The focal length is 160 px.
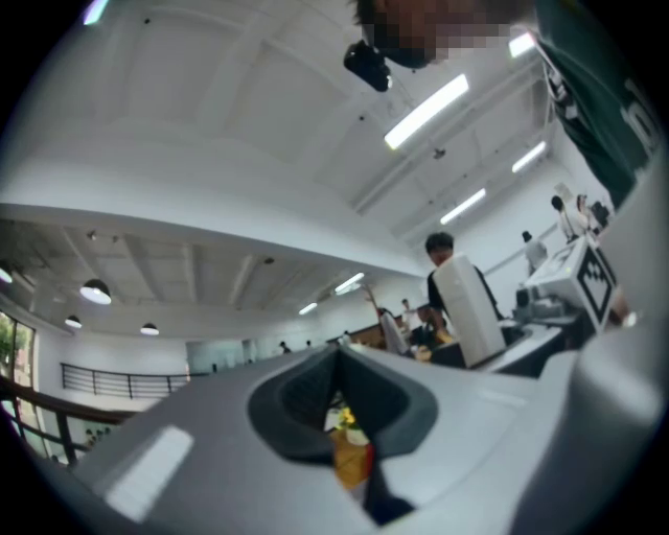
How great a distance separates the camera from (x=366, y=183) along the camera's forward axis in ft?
9.859

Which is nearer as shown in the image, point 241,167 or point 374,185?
point 241,167

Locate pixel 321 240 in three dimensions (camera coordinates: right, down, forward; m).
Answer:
(-0.177, -0.325, 1.938)

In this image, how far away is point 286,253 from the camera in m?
1.596

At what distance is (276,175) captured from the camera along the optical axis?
80.89 inches

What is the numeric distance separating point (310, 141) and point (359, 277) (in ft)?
13.347

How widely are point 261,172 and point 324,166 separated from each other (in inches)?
45.24

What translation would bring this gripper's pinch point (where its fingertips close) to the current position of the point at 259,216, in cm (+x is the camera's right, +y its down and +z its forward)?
(-77.7, -56.2, 136.0)

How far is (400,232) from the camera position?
14.035 feet

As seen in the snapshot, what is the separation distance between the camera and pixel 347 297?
250.91 inches

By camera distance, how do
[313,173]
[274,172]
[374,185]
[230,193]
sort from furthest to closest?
[374,185]
[313,173]
[274,172]
[230,193]

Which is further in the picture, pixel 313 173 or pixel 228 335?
pixel 228 335

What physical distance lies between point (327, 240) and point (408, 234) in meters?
3.389

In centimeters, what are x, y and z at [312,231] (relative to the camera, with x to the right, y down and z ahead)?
(-29.5, -44.3, 192.4)

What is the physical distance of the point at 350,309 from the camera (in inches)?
242.67

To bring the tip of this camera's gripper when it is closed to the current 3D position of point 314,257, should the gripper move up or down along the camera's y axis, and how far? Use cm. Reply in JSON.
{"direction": "up", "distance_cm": 16.1}

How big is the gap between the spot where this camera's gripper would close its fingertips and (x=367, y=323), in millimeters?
6072

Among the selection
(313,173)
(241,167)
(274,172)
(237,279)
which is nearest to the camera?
(241,167)

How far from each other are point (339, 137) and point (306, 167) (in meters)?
0.744

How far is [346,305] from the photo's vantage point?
629.0cm

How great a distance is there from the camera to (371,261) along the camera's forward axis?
2.546 metres

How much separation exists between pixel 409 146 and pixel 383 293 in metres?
4.718

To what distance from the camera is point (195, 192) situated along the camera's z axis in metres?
1.075

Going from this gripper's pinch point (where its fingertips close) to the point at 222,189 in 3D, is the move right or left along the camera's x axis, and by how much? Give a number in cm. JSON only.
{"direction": "left", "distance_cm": 115.7}

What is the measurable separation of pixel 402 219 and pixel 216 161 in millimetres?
4280

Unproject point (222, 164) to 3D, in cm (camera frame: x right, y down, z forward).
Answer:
(-135.7, -122.7, 144.8)
